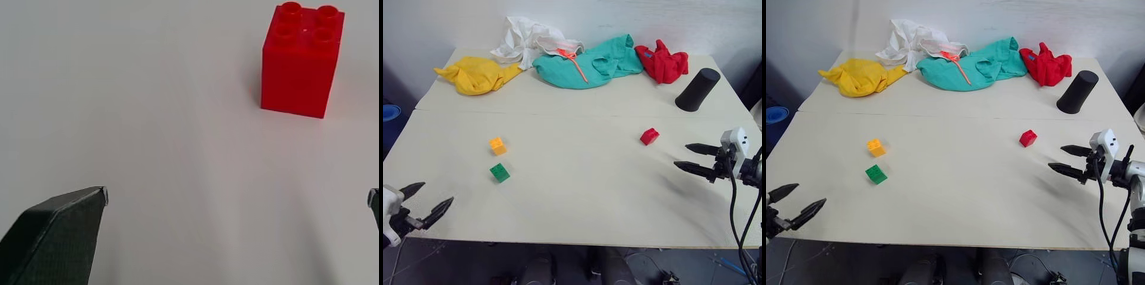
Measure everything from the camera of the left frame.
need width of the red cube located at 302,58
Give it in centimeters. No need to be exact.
about 3cm
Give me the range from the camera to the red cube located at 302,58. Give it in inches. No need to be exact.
about 6in
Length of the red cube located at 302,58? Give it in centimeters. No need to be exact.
about 5cm
